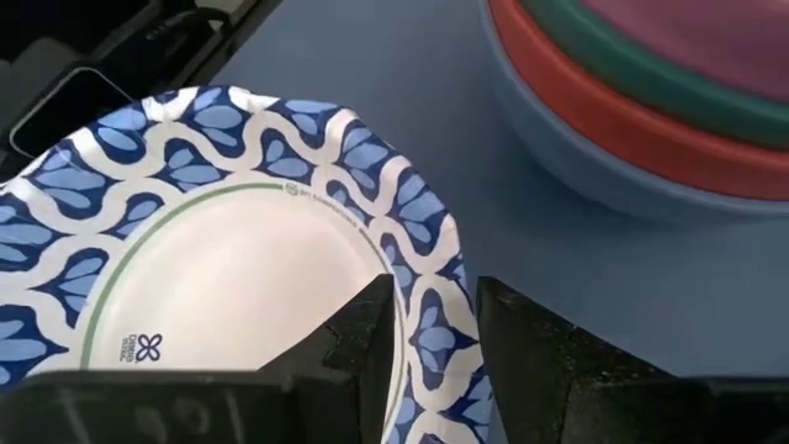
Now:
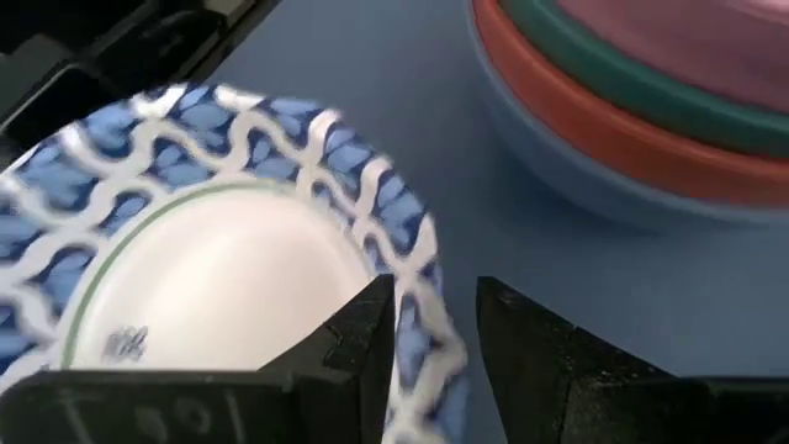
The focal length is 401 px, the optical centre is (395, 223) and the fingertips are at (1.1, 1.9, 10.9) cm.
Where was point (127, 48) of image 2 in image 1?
[127, 52]
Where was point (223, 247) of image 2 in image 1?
[242, 247]
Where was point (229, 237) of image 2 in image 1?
[244, 238]
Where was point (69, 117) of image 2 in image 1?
[75, 122]
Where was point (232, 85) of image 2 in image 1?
[241, 86]
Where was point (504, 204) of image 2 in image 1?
[516, 202]
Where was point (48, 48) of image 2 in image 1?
[57, 52]
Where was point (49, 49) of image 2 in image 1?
[59, 54]
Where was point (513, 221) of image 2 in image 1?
[525, 219]
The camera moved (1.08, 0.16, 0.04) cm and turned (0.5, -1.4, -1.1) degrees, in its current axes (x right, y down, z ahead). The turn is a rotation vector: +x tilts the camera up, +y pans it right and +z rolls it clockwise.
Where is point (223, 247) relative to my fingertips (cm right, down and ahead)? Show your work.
In image 1: (242, 247)
Lens distortion: small
With the camera's turn undone = (242, 247) rotated by (-0.5, 1.4, 1.1) degrees = (253, 247)
Parallax in x = 253 - 223 = 30 px
Pixels from centre = 253 - 395 = -142 px
Depth = (focal length * move right - pixels from centre * move ahead) / parallax = (401 * 1.08 - (-142) * 0.04) / 30 = (433.08 - (-5.68)) / 30 = 438.76 / 30 = 14.6 cm
Right of the camera = (x - centre x) * depth / focal length = (223 - 395) * 14.6 / 401 = -6.3 cm
Down from the camera = (y - centre y) * depth / focal length = (247 - 223) * 14.6 / 401 = 0.9 cm
Offset = (right, down, depth) - fingertips = (-6.3, 0.9, 14.6) - (1.1, 1.9, 10.9) = (-7.4, -1.0, 3.7) cm
Between the fingers? no
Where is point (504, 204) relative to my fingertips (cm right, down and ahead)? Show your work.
In image 1: (516, 202)
Lens distortion: small
With the camera's turn undone = (516, 202) rotated by (-0.5, 1.4, 1.1) degrees = (527, 208)
Parallax in x = 527 - 504 = 23 px
Pixels from centre = 527 - 395 = 132 px
Depth = (focal length * move right - pixels from centre * move ahead) / parallax = (401 * 1.08 - 132 * 0.04) / 23 = (433.08 - 5.28) / 23 = 427.8 / 23 = 18.6 cm
Right of the camera = (x - centre x) * depth / focal length = (504 - 395) * 18.6 / 401 = 5.1 cm
Down from the camera = (y - centre y) * depth / focal length = (204 - 223) * 18.6 / 401 = -0.9 cm
Offset = (right, down, depth) - fingertips = (5.1, -0.9, 18.6) - (1.1, 1.9, 10.9) = (4.0, -2.8, 7.7) cm
Between the fingers? no
